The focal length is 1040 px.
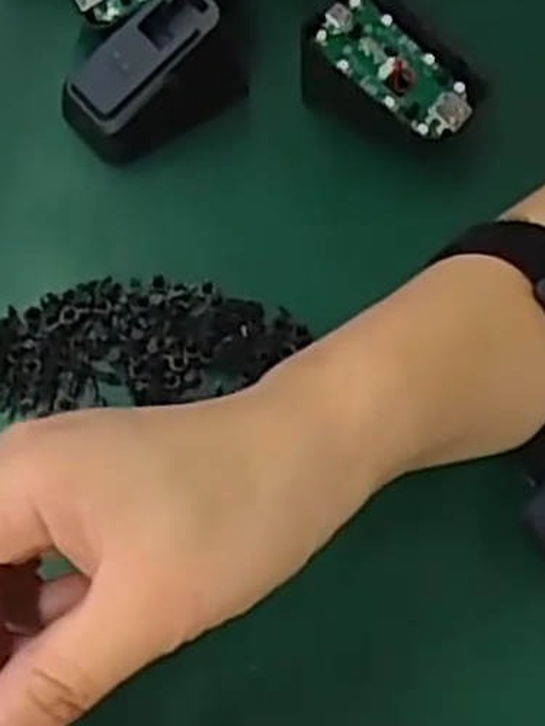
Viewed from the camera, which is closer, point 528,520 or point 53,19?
point 528,520

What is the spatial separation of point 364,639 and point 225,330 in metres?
0.115

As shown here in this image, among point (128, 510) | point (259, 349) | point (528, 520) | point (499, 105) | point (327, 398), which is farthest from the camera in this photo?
point (499, 105)

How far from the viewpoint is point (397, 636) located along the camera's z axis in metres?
0.314

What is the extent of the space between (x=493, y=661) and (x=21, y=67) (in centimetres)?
28.4

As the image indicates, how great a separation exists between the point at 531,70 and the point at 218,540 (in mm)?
252

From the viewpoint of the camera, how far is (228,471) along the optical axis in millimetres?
238

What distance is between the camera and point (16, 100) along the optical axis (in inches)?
16.17

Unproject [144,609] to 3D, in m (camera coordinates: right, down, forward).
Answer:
(-0.029, 0.055, 0.232)

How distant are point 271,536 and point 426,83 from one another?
216 millimetres

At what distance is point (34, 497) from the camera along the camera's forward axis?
8.84 inches

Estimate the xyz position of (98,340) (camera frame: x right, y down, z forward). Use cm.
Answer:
(-6.0, -0.8, 35.7)

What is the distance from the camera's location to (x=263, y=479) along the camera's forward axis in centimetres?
24.0

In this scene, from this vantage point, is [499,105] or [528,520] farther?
[499,105]

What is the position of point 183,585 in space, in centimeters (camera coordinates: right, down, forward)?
(-2.0, 5.0, 23.3)

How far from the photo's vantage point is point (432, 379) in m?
0.265

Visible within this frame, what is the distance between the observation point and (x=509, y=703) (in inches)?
12.21

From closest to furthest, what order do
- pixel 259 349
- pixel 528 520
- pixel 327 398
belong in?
pixel 327 398
pixel 528 520
pixel 259 349

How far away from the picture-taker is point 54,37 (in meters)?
0.412

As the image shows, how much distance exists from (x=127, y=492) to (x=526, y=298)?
0.127 m

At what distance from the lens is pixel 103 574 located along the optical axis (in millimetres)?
230

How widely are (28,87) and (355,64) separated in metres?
0.130

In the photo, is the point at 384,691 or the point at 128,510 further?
the point at 384,691
